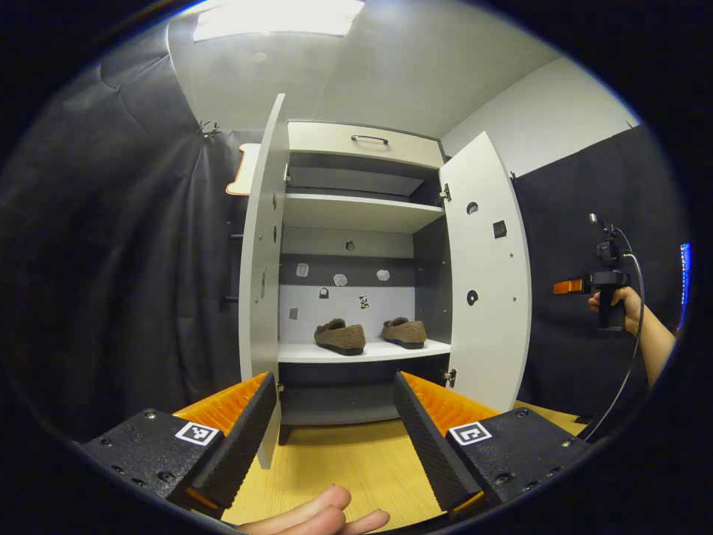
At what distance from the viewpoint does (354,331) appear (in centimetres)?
53.2

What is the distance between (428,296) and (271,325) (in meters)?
0.518

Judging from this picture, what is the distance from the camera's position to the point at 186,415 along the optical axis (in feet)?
0.216

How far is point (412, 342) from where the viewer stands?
566 millimetres

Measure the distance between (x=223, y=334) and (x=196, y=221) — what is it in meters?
0.510

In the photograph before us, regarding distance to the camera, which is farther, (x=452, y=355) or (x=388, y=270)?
(x=388, y=270)

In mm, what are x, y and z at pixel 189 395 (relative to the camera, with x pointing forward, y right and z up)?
(575, -589, -529)

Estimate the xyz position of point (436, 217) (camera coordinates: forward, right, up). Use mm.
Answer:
(690, 248, 175)

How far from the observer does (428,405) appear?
0.326 feet

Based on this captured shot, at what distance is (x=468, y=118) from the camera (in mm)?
1788

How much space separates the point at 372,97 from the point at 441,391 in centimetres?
234.0

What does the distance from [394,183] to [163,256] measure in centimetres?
85.5

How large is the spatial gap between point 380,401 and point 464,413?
59.9cm

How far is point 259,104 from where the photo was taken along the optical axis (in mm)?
1556

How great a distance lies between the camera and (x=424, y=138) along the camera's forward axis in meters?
0.670

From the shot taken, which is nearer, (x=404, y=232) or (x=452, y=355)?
(x=452, y=355)

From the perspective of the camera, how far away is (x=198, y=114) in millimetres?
1456

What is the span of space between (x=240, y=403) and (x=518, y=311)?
0.445m

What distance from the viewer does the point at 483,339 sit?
0.447 m

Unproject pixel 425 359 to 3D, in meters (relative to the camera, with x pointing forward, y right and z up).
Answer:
(0.693, 0.227, -0.333)

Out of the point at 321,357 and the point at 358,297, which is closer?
the point at 321,357
